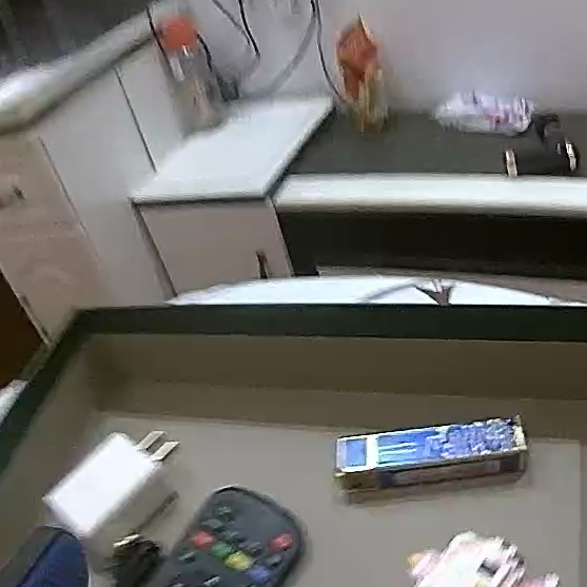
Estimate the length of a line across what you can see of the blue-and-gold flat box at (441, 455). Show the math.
Actual size ≈ 8.1 cm
Edges: (334, 467), (527, 446)
Apparent size = √((527 − 334)² + (467 − 446)²) = 194 px
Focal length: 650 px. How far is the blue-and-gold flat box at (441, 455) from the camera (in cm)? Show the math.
Depth = focal length × actual size ÷ apparent size = 650 × 8.1 ÷ 194 = 27.1 cm
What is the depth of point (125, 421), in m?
0.34
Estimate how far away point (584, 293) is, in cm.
103.5
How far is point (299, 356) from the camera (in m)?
0.31
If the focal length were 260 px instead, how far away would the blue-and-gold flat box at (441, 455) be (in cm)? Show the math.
Depth = focal length × actual size ÷ apparent size = 260 × 8.1 ÷ 194 = 10.9 cm
